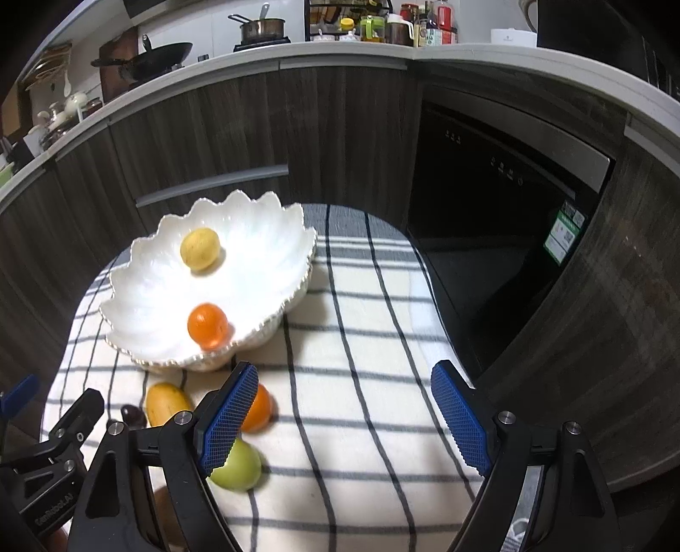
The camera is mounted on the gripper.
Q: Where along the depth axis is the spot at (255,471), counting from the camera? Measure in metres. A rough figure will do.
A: That's 0.15 m.
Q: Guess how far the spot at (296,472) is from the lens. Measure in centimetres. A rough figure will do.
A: Close to 18 cm.
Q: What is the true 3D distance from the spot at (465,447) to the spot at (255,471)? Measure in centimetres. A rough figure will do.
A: It comes to 16 cm.
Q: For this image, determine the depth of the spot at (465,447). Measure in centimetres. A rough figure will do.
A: The spot at (465,447) sits about 7 cm away.
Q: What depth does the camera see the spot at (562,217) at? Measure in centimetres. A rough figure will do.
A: It's about 26 cm away.
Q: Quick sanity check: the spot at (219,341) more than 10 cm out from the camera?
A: Yes
